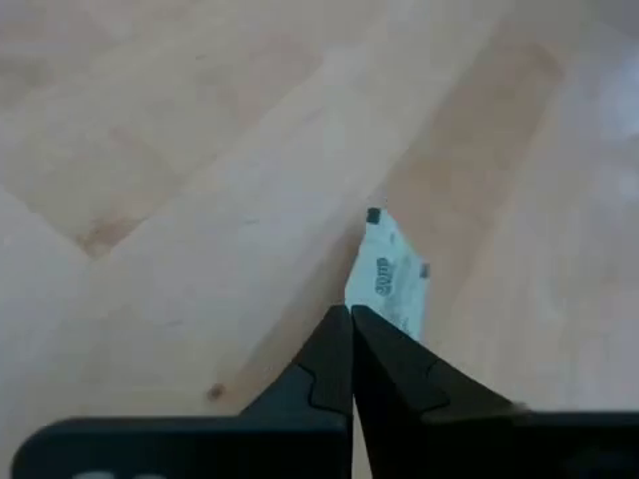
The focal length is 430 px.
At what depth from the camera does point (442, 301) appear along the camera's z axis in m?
0.151

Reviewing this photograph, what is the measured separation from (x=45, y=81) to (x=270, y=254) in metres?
0.080

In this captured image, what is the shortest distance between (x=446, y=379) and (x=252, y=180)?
0.089 m

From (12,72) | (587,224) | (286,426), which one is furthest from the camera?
(587,224)

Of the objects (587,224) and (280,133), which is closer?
(280,133)

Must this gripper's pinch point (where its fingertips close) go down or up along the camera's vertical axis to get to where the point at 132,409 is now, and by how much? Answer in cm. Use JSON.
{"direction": "down", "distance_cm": 2.0}

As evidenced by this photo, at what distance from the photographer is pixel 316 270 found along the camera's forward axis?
0.439 ft

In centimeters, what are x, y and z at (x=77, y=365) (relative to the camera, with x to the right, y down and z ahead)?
(-5.6, 2.9, 9.8)

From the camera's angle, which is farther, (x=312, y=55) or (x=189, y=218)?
(x=312, y=55)

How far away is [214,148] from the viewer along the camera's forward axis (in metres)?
0.134

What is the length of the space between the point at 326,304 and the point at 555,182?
0.459ft

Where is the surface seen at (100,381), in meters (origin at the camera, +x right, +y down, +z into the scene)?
(-0.051, 0.033, 0.098)

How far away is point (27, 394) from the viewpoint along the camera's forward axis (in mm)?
92

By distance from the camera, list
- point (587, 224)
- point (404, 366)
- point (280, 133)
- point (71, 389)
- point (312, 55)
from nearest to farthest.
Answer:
1. point (404, 366)
2. point (71, 389)
3. point (280, 133)
4. point (312, 55)
5. point (587, 224)

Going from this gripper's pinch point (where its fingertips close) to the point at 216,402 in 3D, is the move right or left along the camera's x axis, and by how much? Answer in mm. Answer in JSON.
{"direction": "left", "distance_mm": 33}

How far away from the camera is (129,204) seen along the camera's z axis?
0.382ft

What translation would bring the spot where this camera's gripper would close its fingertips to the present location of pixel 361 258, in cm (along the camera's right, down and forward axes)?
(0.6, -1.4, 2.1)

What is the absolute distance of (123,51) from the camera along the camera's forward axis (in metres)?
0.133

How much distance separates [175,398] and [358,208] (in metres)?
0.084

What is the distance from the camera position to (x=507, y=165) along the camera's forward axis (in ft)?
0.640

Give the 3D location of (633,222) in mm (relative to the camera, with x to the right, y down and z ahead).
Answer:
(159, -8, 222)

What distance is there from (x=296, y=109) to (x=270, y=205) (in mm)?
41

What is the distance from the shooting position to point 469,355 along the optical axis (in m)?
0.148

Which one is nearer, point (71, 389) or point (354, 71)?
point (71, 389)

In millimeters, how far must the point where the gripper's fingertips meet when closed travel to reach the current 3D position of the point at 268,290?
27

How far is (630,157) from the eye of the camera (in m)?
0.247

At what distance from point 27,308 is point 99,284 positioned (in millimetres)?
16
